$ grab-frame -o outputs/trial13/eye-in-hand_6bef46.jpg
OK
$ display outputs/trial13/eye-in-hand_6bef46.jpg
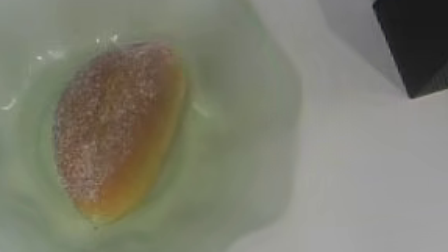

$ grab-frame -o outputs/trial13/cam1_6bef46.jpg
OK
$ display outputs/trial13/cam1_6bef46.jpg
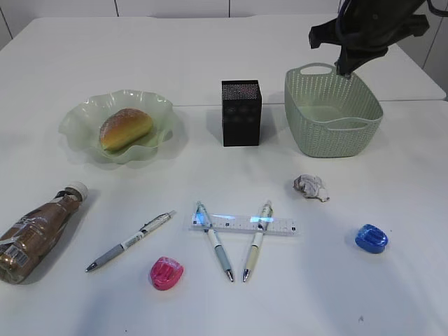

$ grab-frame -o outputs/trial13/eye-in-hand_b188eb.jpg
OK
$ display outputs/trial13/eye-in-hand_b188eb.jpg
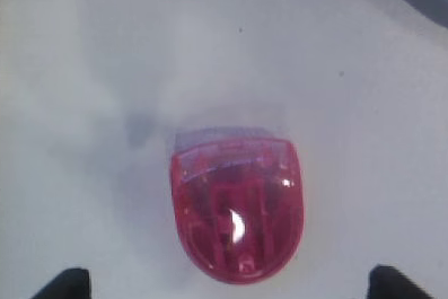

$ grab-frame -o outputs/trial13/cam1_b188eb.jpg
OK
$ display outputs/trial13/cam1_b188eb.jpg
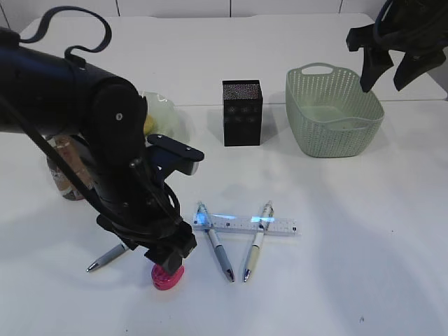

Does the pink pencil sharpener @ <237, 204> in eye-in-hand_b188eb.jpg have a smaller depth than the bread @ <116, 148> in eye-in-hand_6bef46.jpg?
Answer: yes
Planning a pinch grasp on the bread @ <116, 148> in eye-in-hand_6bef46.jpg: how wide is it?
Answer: 6.8 cm
